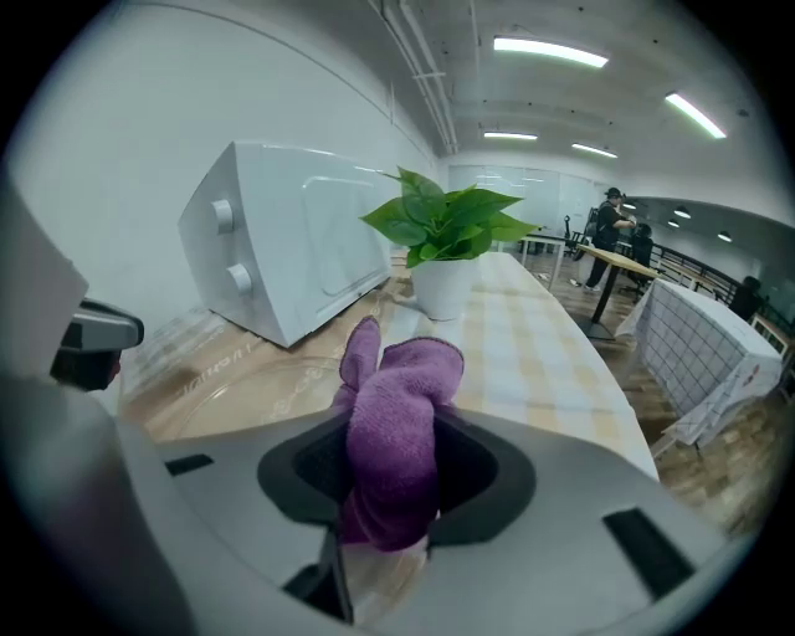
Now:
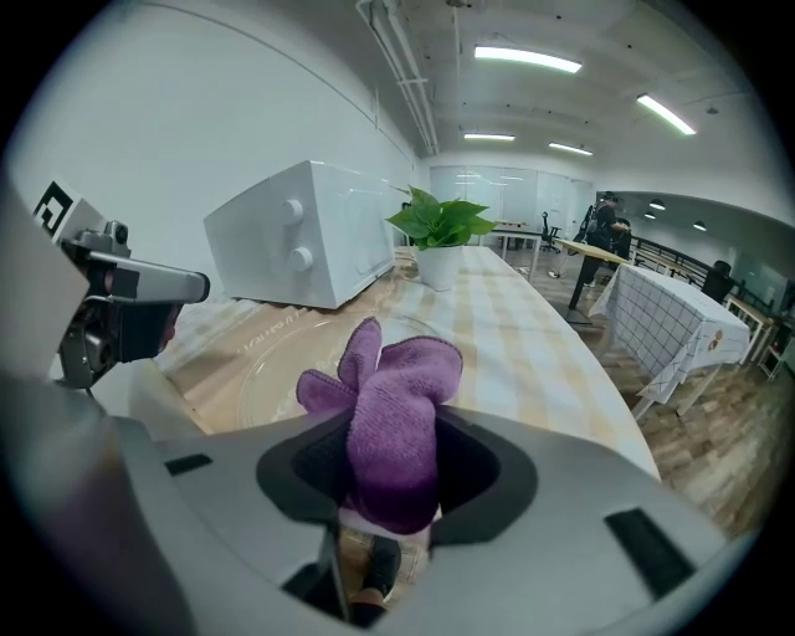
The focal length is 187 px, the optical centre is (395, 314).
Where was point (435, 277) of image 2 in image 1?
[434, 303]
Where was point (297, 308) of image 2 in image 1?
[254, 337]
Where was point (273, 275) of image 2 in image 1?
[228, 293]
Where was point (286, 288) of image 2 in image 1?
[240, 311]
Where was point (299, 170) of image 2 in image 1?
[228, 157]
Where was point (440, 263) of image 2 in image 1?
[442, 283]
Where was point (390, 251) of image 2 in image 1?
[384, 258]
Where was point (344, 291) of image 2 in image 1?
[300, 323]
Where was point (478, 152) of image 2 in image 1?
[499, 151]
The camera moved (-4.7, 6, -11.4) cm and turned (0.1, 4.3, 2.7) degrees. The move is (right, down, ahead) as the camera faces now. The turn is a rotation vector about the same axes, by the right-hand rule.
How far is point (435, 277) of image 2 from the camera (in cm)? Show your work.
In image 1: (434, 303)
Lens distortion: small
Without the rotation = (434, 303) rotated by (-0.1, -4.3, -2.7) degrees = (419, 302)
Disparity in y = 302 - 277 = 25 px
Pixels from centre = 302 - 314 = -12 px
Depth = (focal length · move down - pixels from centre · move ahead) / disparity = (187 · 6 - (-12) · (-11.4)) / 25 = (1122 - 136.8) / 25 = 985.2 / 25 = 39.4 cm
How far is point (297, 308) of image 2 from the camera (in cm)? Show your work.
In image 1: (254, 337)
Lens distortion: too large to triangulate
Depth ≈ 36.4 cm
